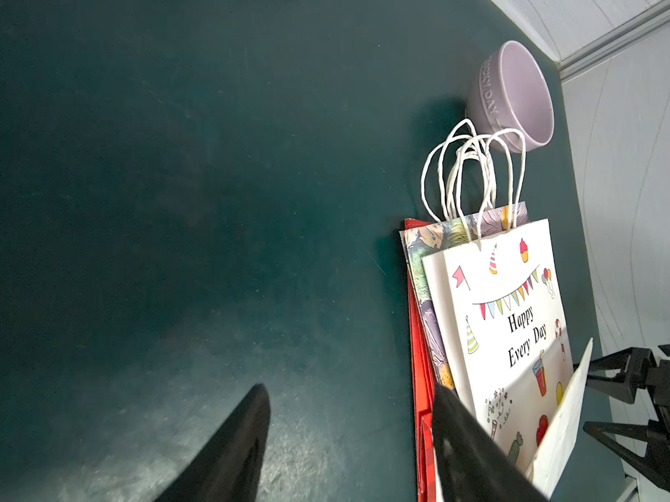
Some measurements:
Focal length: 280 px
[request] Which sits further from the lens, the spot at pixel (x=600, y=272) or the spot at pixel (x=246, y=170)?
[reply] the spot at pixel (x=600, y=272)
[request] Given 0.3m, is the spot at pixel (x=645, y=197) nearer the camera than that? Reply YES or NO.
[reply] NO
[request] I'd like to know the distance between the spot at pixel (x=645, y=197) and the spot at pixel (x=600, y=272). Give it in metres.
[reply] 0.138m
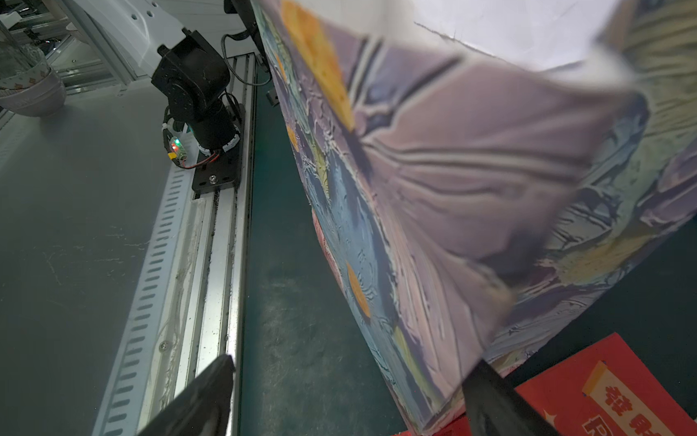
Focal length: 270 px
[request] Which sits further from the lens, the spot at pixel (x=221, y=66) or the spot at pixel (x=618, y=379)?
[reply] the spot at pixel (x=221, y=66)
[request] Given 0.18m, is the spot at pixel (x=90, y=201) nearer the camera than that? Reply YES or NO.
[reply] NO
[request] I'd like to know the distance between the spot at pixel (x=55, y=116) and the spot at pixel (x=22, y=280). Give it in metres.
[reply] 0.408m
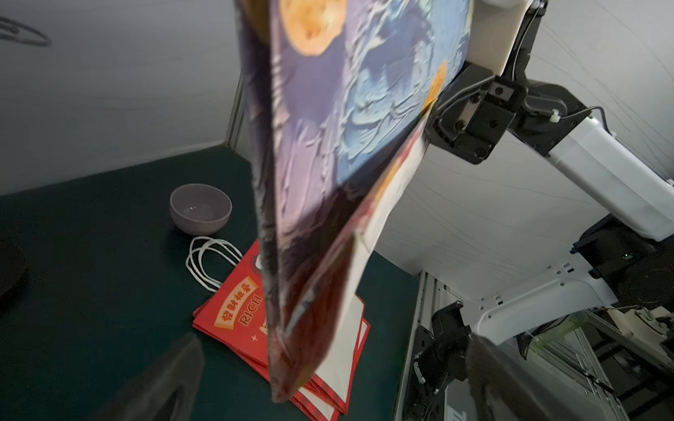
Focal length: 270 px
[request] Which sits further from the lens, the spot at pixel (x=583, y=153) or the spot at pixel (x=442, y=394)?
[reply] the spot at pixel (x=442, y=394)
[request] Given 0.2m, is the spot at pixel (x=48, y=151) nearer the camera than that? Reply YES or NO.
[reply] NO
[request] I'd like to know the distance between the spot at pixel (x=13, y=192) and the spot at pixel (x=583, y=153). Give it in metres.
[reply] 0.841m
